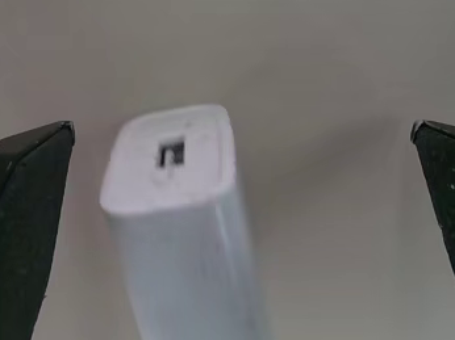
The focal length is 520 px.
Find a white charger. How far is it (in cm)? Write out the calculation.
Position in the image: (172, 202)
Edge pixels: (125, 274), (251, 251)
Size in the image = sqrt((251 - 125)^2 + (274 - 251)^2) = 128 px
Actual size ≈ 2.2 cm
Depth = focal length * actual size / size in the image = 520 * 2.2 / 128 = 8.9 cm
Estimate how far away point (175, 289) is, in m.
0.088
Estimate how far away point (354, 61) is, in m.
0.107
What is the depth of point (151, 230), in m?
0.084
